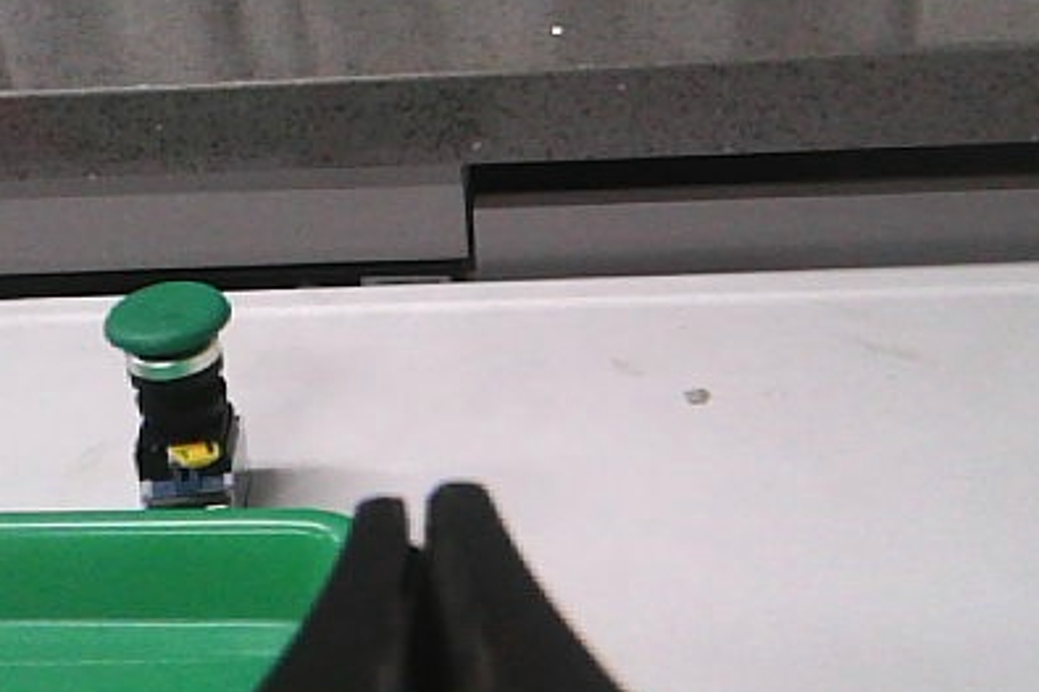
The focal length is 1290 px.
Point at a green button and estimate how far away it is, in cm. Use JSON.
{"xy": [169, 319], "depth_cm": 38.9}
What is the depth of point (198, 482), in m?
0.404
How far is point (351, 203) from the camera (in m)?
0.555
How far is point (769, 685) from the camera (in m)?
0.345
